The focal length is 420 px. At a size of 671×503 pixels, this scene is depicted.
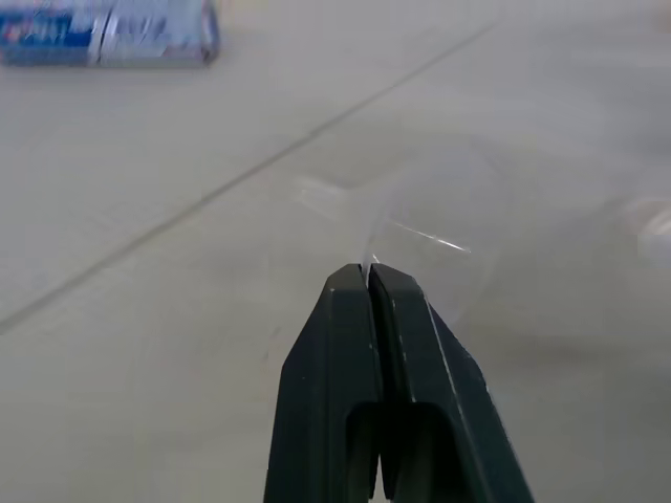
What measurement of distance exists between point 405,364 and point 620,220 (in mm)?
186

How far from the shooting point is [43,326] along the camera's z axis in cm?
15.5

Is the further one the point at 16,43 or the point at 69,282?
the point at 16,43

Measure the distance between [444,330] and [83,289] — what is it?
156 millimetres

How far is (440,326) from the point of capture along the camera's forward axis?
6.9 centimetres

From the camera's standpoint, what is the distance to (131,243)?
0.603 feet

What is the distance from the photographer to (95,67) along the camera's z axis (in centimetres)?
29.3

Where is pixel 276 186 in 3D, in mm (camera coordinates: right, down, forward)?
(-31, -34, 210)

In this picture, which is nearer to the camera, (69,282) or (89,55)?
(69,282)

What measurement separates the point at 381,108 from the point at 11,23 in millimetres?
244

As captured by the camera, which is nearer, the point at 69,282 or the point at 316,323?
the point at 316,323

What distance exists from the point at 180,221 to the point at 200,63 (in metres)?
0.163

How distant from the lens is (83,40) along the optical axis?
264 mm

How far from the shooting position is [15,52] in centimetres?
26.5

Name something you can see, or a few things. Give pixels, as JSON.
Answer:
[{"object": "funnel", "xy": [426, 240]}]

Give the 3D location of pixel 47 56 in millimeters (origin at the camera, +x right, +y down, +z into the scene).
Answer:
(-190, -129, 267)

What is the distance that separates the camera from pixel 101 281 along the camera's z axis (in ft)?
0.556

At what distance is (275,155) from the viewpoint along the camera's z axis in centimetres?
22.7
